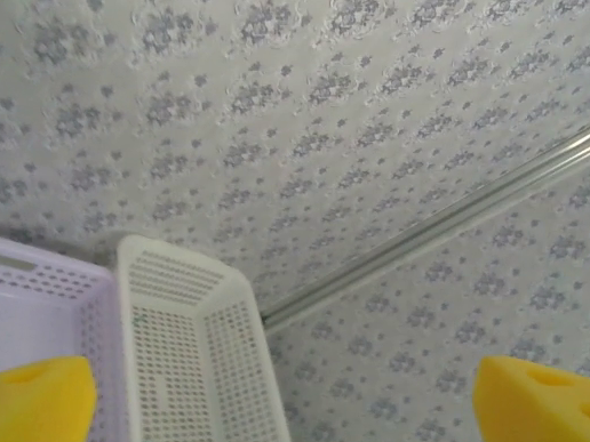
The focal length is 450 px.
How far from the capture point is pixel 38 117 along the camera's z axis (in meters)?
0.41

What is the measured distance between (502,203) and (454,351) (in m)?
0.26

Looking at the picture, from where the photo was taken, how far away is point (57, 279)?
52.1 centimetres

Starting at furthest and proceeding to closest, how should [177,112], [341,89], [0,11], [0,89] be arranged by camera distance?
[341,89] → [177,112] → [0,89] → [0,11]

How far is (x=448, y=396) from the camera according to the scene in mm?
747

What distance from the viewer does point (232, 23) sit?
1.277 feet

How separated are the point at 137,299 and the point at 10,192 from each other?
0.25m

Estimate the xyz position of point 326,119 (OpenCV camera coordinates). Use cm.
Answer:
(3.7, -12.0, 52.9)

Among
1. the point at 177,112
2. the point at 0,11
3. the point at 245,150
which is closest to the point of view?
the point at 0,11

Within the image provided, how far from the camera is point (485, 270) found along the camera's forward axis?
30.47 inches

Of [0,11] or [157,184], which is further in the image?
[157,184]

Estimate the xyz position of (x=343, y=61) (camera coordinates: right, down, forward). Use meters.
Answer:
(0.050, -0.166, 0.463)

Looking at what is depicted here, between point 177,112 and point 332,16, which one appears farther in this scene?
point 177,112

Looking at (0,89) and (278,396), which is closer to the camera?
(0,89)

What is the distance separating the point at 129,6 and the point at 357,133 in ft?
1.01

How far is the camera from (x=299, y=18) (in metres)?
0.41

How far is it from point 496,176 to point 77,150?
64.8 centimetres

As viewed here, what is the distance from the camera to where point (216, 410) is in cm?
67.8

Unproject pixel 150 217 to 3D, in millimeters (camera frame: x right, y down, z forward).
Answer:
(-191, -5, 584)

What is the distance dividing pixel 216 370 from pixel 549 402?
69.1 centimetres

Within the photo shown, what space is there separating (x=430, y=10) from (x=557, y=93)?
0.945 ft

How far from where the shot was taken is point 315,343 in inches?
35.99

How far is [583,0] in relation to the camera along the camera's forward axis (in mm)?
492
